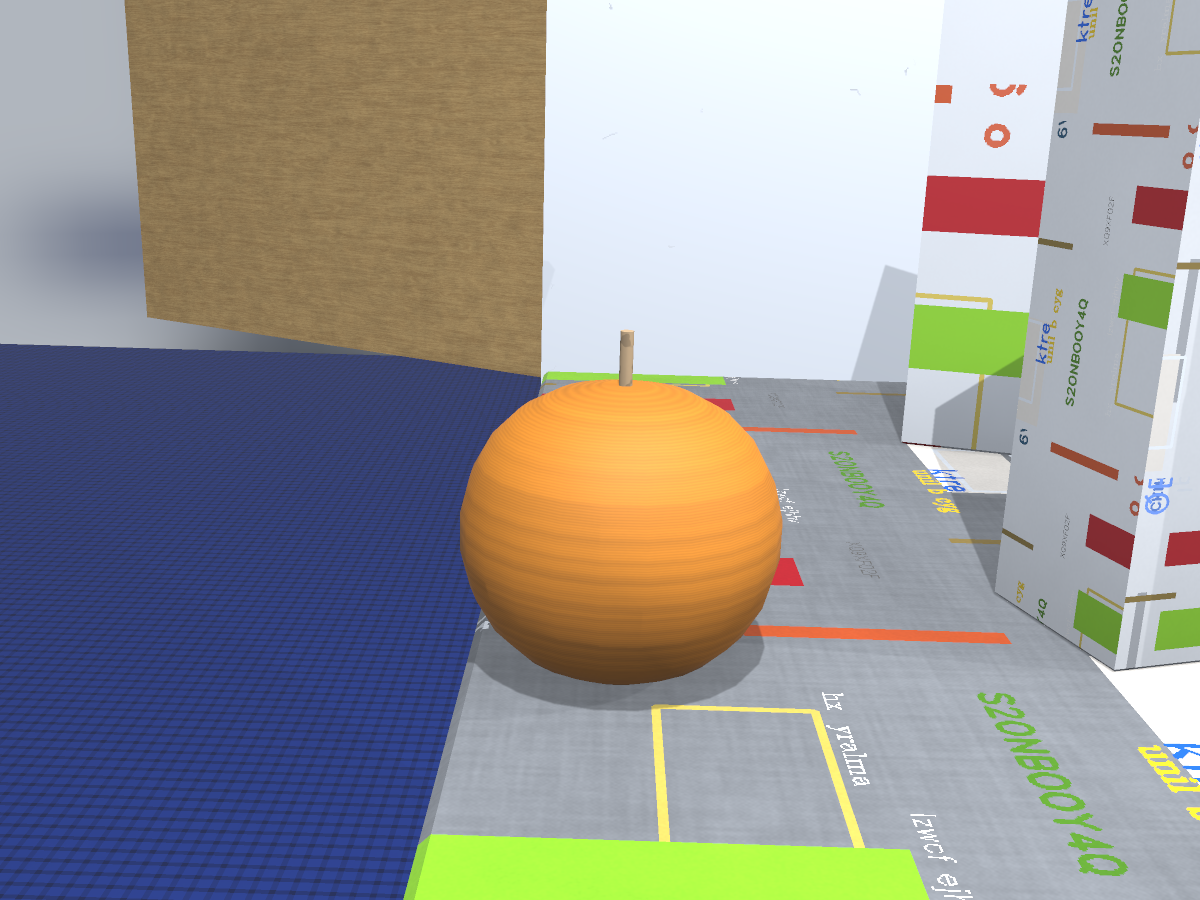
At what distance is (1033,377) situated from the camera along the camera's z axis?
26.4 centimetres

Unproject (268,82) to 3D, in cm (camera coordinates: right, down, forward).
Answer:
(-128.5, -142.4, 475.4)

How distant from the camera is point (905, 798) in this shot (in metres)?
0.197

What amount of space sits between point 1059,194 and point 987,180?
0.133 metres

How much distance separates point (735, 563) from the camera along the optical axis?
0.211 metres

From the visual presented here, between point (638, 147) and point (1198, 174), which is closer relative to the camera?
point (1198, 174)

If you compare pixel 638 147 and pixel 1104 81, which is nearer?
pixel 1104 81

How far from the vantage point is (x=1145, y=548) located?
237 millimetres

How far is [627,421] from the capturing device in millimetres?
213

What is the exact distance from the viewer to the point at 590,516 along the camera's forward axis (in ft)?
0.671

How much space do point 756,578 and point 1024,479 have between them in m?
0.085

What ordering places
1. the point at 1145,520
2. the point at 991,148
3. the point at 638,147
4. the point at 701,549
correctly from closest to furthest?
the point at 701,549, the point at 1145,520, the point at 991,148, the point at 638,147

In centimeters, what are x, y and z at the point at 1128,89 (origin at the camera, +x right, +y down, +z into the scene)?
(10.0, -6.8, 23.2)

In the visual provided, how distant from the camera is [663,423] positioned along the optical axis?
213 millimetres

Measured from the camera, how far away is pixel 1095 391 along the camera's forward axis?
9.64 inches

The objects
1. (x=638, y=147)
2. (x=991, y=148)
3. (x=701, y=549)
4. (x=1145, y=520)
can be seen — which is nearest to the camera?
(x=701, y=549)

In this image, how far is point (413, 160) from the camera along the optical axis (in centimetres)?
449.8

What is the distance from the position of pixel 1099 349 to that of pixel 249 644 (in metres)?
2.129

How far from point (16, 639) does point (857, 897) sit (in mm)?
2317

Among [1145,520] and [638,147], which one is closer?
[1145,520]

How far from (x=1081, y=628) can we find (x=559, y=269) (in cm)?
44.0

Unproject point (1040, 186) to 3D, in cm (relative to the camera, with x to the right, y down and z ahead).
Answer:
(13.5, -8.1, 37.6)

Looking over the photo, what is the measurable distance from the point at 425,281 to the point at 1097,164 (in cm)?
445.4
